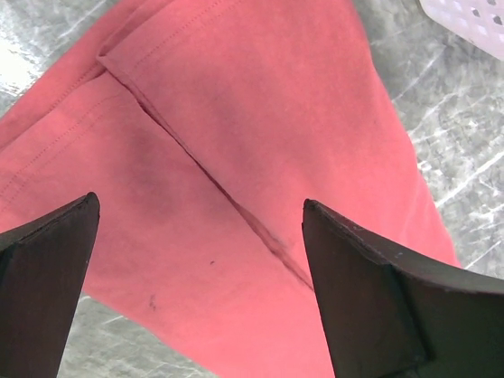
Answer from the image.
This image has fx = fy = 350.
fingertips → the cloth @ (221, 101): 87 mm
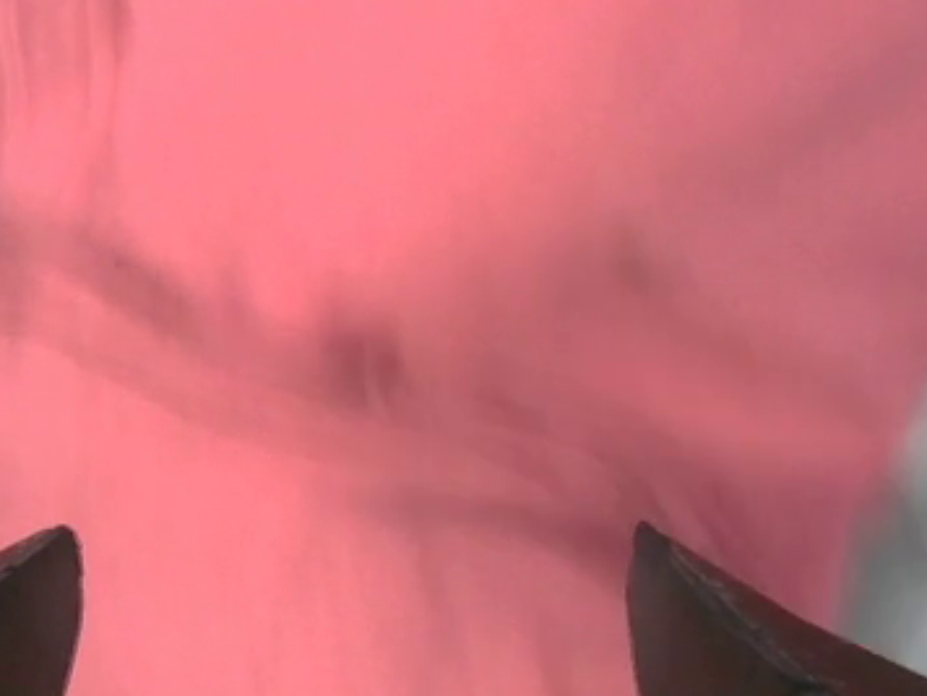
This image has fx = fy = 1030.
fingertips → the cloth @ (350, 212): 96 mm
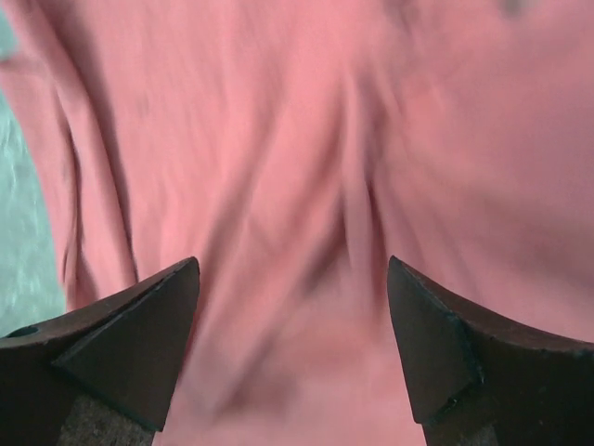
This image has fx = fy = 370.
fingertips → the cloth @ (288, 143): 95 mm
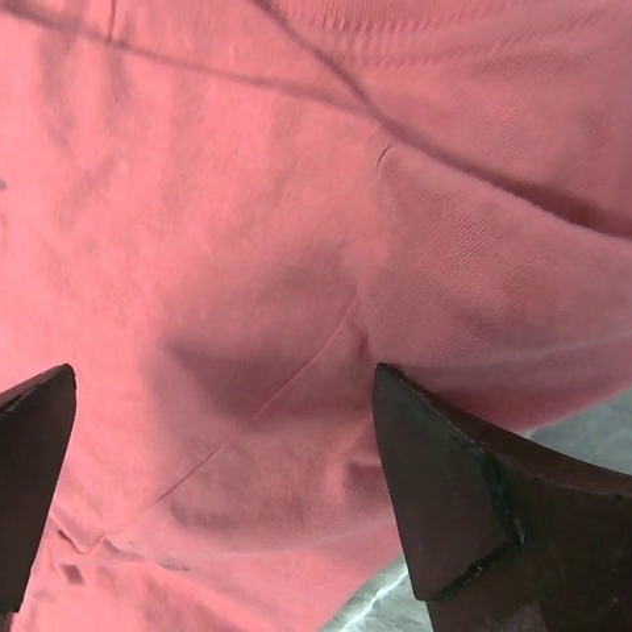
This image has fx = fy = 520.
fingertips → the cloth @ (219, 204): 52 mm
